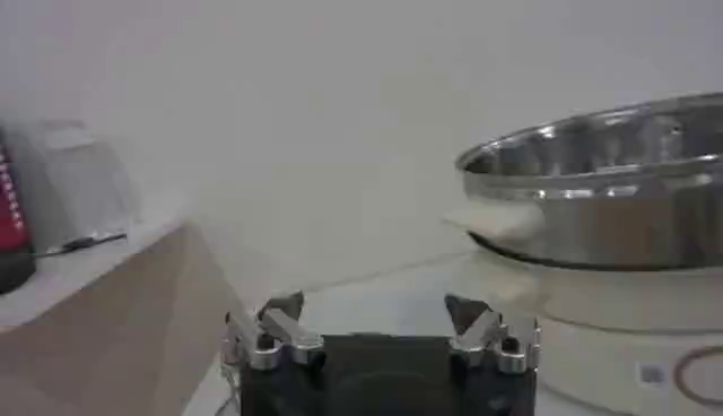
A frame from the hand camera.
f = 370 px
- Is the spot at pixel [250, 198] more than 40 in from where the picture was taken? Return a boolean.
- false
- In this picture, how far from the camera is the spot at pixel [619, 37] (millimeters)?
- 594 mm
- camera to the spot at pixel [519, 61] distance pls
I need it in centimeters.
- 61.5 cm
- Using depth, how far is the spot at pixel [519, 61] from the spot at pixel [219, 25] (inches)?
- 19.7 in
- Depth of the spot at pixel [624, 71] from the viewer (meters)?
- 0.607 m
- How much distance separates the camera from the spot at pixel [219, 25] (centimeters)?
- 61.3 cm
